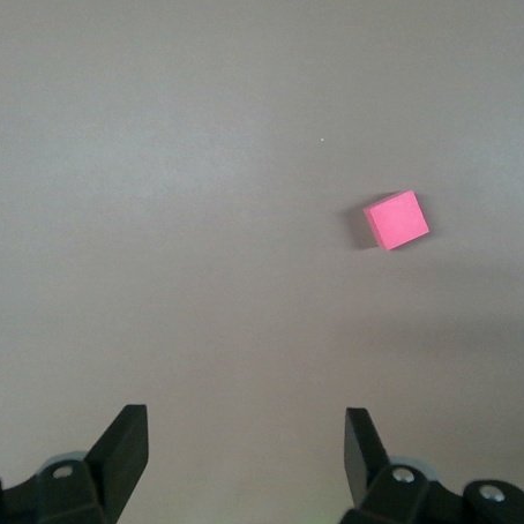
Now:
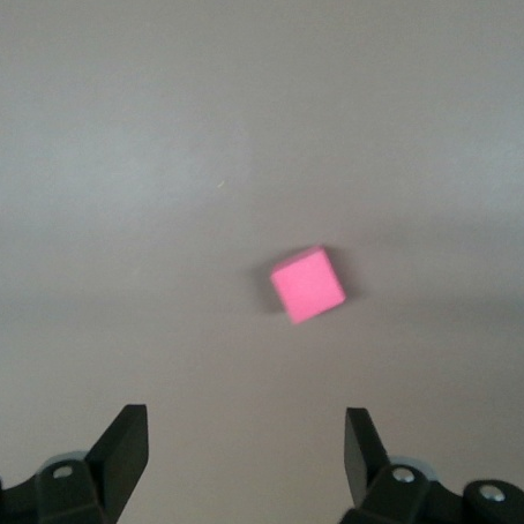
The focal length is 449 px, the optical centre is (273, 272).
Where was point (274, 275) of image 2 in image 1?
[367, 210]
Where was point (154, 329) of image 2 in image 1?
[258, 261]
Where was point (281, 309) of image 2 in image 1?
[367, 245]
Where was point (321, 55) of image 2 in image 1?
[410, 34]
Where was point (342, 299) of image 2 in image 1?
[428, 231]
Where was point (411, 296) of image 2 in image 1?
[476, 235]
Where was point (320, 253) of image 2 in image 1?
[409, 192]
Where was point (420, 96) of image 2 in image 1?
[490, 68]
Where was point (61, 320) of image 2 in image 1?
[179, 252]
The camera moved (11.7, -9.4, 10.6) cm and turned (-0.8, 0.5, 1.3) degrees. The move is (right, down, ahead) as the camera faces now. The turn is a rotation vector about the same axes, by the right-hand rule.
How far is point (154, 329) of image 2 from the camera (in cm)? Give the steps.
Same point in image 1: (258, 261)
Lens distortion: small
With the camera's turn undone = (258, 261) rotated by (0.8, -0.5, -1.3) degrees = (254, 255)
Disparity in x = 254 - 154 = 100 px
Pixels from centre = 254 - 273 = -19 px
Depth = (focal length * move right - pixels from centre * move ahead) / disparity = (449 * 11.7 - (-19) * 10.6) / 100 = (5253.3 - (-201.4)) / 100 = 5454.7 / 100 = 54.5 cm
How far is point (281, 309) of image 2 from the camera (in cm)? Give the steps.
Same point in image 1: (367, 245)
Lens distortion: small
With the camera's turn undone = (367, 245) rotated by (0.8, -0.5, -1.3) degrees = (362, 237)
Disparity in x = 362 - 281 = 81 px
Pixels from centre = 362 - 273 = 89 px
Depth = (focal length * move right - pixels from centre * move ahead) / disparity = (449 * 11.7 - 89 * 10.6) / 81 = (5253.3 - 943.4) / 81 = 4309.9 / 81 = 53.2 cm
